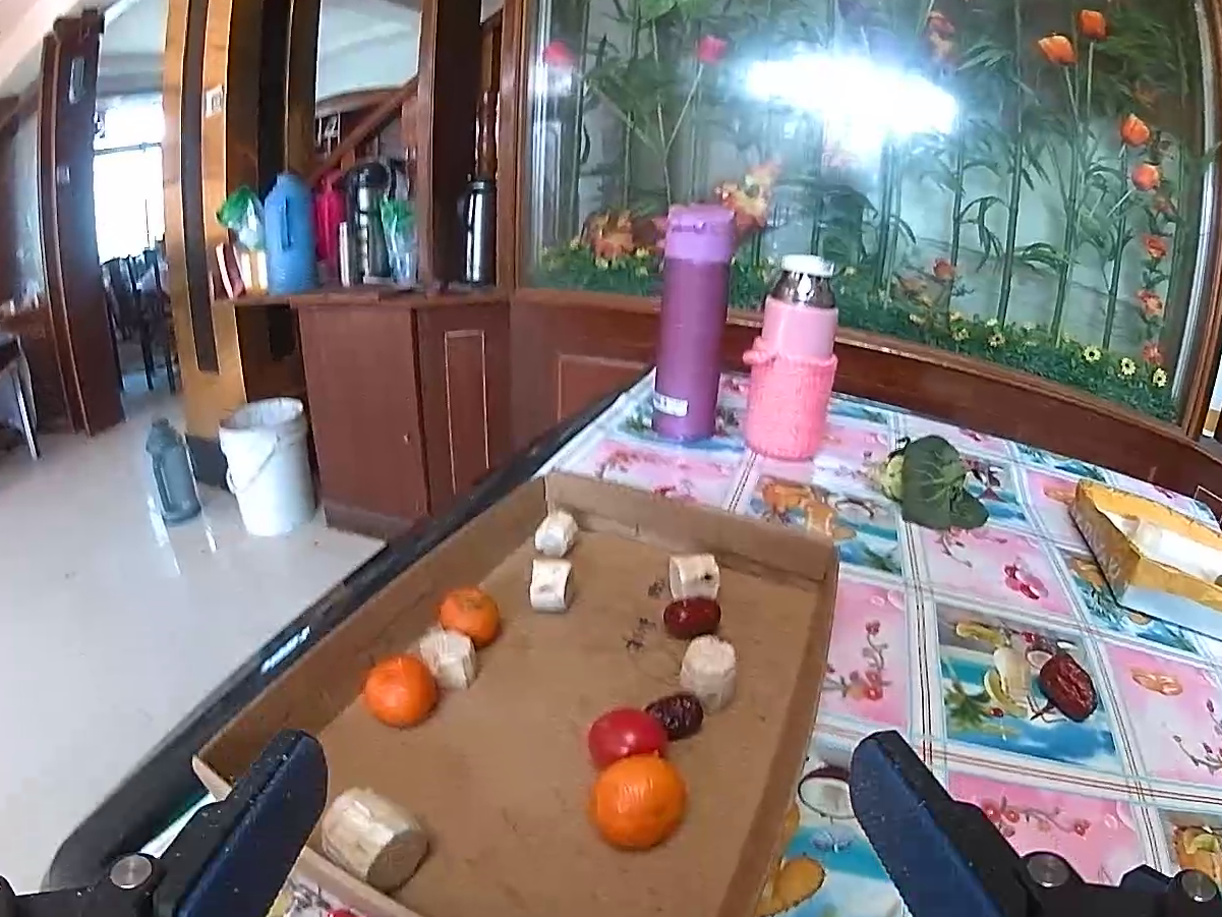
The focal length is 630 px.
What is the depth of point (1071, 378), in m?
1.121
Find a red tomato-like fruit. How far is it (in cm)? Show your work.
Location: (625, 735)
Endpoints: (587, 746), (662, 725)
Apparent size = √((662 − 587)² + (746 − 725)²) = 78 px
Real size ≈ 3.1 cm
Distance from the camera = focal length × real size / apparent size = 630 × 3.1 / 78 = 25.0 cm
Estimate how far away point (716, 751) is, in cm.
26.7
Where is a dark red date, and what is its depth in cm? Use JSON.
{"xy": [677, 715], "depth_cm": 26.6}
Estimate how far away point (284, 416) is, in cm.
182.0
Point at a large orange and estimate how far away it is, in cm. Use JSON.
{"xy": [639, 801], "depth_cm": 21.1}
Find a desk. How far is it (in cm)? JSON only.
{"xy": [1010, 567], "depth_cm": 41.6}
